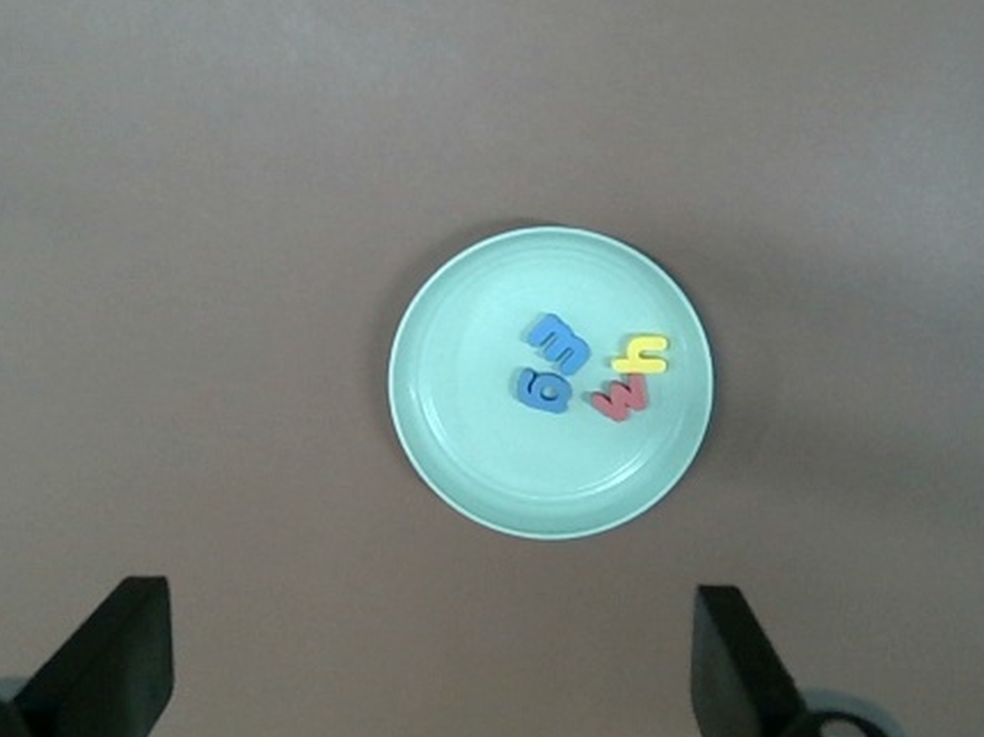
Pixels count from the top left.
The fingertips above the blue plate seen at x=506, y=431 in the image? no
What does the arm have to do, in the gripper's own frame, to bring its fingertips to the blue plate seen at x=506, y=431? 2.1 cm to the right, 6.3 cm down, 40.8 cm forward
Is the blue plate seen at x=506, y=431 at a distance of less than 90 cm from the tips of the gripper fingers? yes
